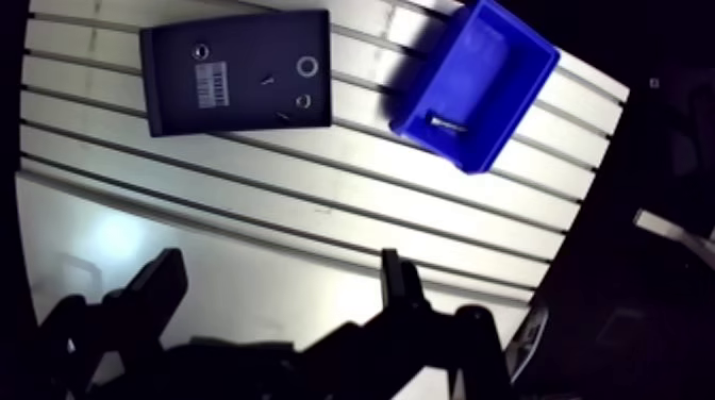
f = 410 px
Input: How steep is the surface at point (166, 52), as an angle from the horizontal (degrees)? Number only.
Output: 1
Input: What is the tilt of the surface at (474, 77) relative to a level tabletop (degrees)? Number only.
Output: 2
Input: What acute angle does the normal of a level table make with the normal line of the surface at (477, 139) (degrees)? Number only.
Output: 83
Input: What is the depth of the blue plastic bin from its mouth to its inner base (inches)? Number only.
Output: 2.9
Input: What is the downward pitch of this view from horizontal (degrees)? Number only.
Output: 68
